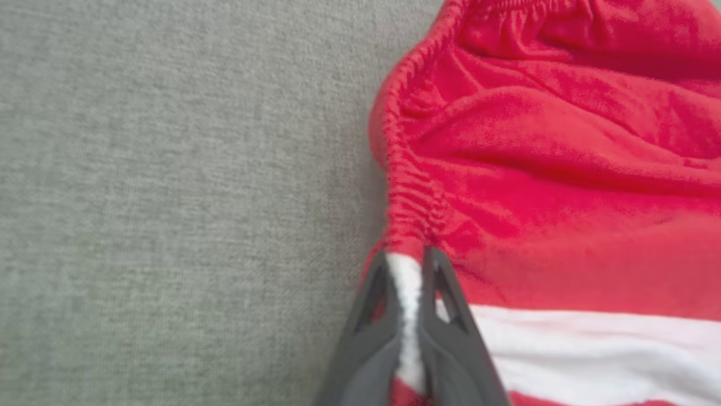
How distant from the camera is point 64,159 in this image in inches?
4.36

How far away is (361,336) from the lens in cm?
7.7

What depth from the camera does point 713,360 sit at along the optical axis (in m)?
0.117

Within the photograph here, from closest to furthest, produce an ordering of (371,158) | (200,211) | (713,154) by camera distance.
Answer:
(200,211), (371,158), (713,154)

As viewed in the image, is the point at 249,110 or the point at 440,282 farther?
the point at 249,110

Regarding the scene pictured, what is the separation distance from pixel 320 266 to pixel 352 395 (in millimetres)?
51

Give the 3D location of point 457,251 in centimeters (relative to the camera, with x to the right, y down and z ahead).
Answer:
(2.5, 1.3, 11.9)

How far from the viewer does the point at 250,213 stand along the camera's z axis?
116 millimetres

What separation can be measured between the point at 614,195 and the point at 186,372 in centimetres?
12.6

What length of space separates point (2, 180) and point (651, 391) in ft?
0.544

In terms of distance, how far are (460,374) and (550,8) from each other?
14.2 cm

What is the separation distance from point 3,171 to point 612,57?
18.9 centimetres

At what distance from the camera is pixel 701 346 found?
119 mm

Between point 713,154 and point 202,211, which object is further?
point 713,154

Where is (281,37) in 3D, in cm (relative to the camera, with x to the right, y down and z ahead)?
(-2.3, -5.0, 14.7)

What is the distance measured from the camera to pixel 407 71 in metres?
0.134

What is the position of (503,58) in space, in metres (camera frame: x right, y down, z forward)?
(0.050, -0.051, 0.162)

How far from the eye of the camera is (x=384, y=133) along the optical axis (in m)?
0.126

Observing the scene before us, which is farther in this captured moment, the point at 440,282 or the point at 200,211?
the point at 200,211

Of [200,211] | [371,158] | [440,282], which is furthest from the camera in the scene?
[371,158]

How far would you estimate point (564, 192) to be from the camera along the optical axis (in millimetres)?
135

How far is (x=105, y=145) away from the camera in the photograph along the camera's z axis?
0.115 m

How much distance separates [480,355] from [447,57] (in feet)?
0.356
